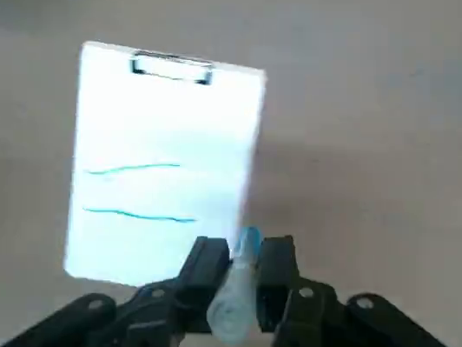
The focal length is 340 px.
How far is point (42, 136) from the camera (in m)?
0.42
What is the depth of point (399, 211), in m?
0.44
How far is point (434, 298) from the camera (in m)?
0.46
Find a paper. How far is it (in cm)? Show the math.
Position in the image: (168, 160)
Edges: (74, 157), (248, 185)
Apparent size = √((248 - 74)² + (185 - 157)²) = 176 px
Real size ≈ 22.2 cm
Depth = focal length · real size / apparent size = 340 · 22.2 / 176 = 42.9 cm
